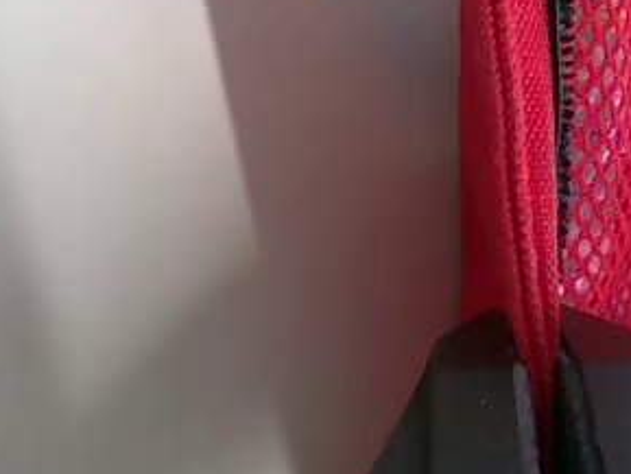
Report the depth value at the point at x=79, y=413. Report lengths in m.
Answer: 0.083 m, roughly.
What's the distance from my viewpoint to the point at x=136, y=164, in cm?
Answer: About 9.1 cm from the camera.
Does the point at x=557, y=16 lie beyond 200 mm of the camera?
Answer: No
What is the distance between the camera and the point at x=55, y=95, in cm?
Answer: Around 8.6 cm.
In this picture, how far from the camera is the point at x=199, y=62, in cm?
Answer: About 9.9 cm.
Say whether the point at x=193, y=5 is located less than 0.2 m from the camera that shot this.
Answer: Yes
